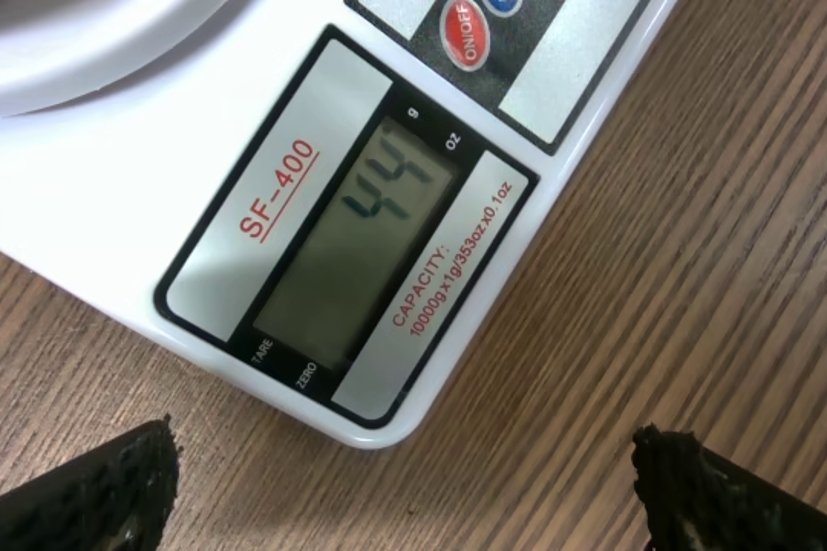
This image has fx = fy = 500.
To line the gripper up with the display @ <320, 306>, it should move 0.8 inches left and 0.8 inches up.
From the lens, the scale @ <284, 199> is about 4.0 inches away.
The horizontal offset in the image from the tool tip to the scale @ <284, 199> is 1.1 inches left.
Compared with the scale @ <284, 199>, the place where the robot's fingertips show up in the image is lower.
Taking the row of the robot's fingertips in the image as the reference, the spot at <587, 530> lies below it.
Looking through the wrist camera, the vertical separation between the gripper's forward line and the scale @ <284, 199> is 1.6 inches up.
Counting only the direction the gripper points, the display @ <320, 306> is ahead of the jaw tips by 0.8 inches.
